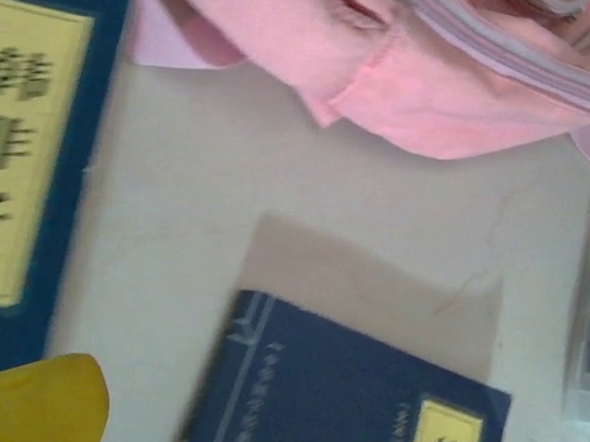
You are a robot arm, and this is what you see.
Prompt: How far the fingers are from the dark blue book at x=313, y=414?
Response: About 11.1 cm from the dark blue book at x=313, y=414.

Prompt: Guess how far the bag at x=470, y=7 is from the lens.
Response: Its depth is about 20.0 cm.

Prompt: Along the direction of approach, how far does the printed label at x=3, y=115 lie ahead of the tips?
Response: Roughly 7.9 cm ahead of the tips.

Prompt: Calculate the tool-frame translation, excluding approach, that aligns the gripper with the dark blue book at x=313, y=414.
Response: The alignment correction needed for the dark blue book at x=313, y=414 in the tool frame is 1.9 cm left and 8.6 cm down.

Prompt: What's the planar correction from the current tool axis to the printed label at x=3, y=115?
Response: The alignment correction needed for the printed label at x=3, y=115 in the end effector's frame is 10.8 cm left and 2.2 cm up.

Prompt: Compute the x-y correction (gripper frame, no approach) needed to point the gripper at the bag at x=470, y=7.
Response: In the end effector's frame, pointing the fingers straight at the bag at x=470, y=7 calls for a shift of 3.9 cm right and 4.5 cm up.

